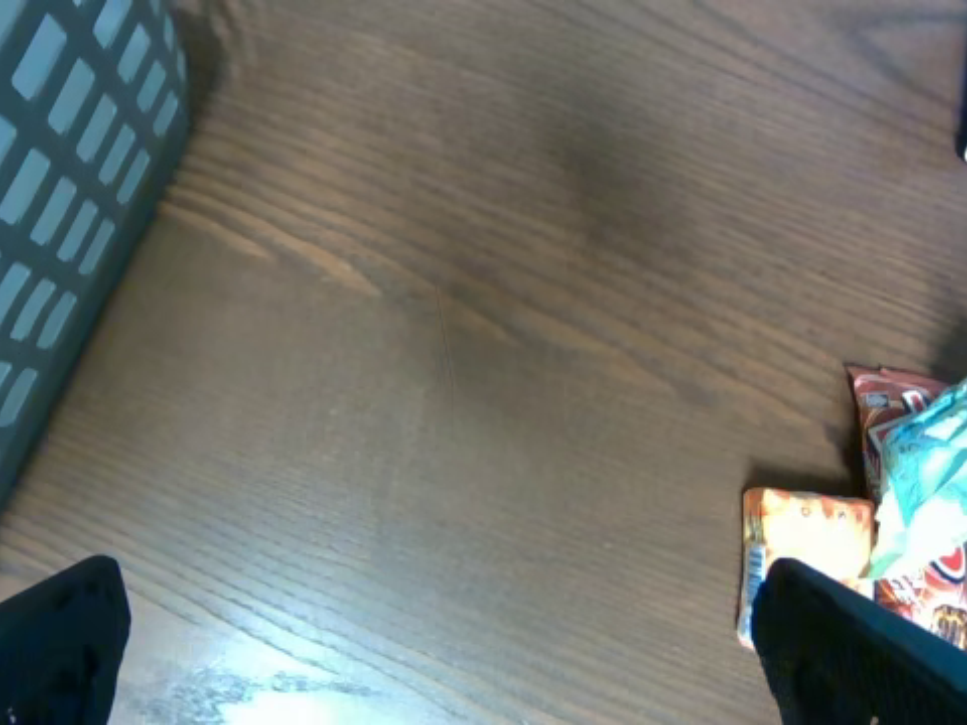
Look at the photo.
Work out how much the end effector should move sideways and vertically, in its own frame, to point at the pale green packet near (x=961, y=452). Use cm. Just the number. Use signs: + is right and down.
23.7, 9.3

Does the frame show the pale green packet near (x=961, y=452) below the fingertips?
no

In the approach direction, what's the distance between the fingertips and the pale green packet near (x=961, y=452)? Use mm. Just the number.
176

